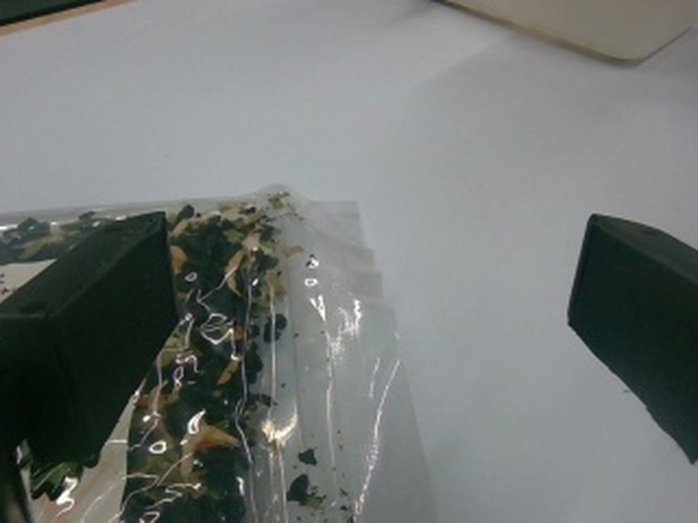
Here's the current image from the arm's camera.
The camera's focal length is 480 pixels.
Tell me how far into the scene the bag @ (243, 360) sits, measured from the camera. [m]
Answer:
0.151 metres
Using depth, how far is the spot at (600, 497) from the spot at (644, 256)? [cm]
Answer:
10.6 centimetres
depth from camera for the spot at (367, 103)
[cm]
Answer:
29.8 centimetres
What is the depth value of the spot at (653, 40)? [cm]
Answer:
32.9 centimetres
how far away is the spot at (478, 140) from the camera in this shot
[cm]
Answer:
27.4 centimetres
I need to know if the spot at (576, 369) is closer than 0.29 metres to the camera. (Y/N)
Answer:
Y
